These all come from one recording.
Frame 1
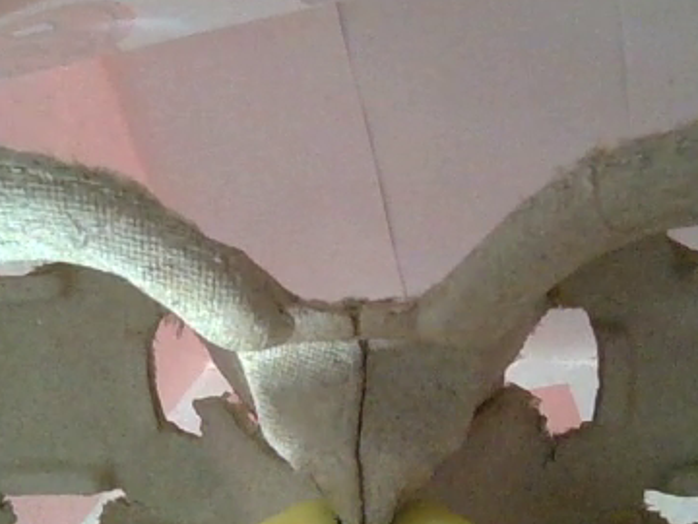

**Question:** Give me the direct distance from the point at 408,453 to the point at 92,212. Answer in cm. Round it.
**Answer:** approx. 4 cm

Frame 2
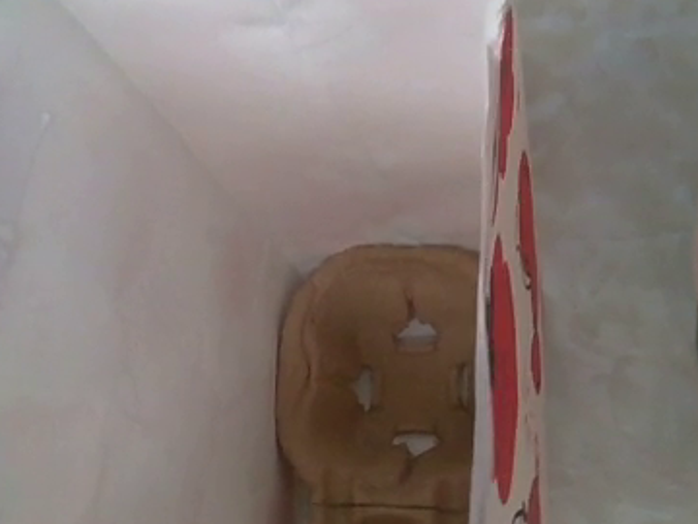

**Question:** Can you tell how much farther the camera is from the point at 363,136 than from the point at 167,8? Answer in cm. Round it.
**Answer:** approx. 5 cm

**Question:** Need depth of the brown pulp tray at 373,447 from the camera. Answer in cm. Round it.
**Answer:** approx. 31 cm

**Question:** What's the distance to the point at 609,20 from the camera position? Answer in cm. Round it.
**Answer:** approx. 41 cm

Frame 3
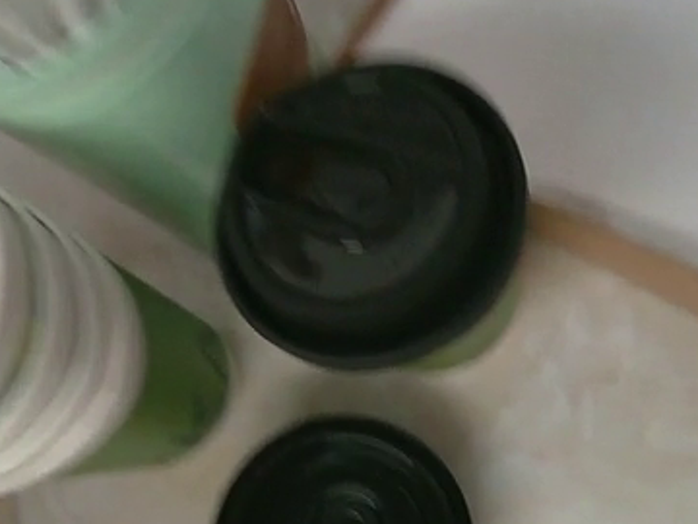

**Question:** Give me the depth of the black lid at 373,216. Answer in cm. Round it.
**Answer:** approx. 19 cm

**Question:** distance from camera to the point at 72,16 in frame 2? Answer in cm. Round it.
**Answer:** approx. 19 cm

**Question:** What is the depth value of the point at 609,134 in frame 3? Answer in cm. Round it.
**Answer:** approx. 26 cm

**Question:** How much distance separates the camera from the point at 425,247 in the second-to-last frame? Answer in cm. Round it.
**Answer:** approx. 32 cm

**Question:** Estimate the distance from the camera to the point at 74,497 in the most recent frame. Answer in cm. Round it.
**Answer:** approx. 33 cm

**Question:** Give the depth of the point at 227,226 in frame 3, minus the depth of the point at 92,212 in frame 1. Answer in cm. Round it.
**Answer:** 12 cm

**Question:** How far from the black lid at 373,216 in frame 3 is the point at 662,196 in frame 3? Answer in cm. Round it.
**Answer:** approx. 11 cm

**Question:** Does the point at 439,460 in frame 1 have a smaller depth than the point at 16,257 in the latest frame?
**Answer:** yes

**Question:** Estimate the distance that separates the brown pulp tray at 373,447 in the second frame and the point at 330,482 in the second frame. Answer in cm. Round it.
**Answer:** approx. 3 cm

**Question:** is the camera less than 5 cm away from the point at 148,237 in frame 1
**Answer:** no

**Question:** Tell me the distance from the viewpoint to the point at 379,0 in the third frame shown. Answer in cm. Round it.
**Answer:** approx. 30 cm

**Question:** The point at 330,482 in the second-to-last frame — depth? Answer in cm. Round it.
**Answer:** approx. 30 cm

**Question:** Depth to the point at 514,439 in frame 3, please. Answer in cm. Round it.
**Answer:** approx. 28 cm

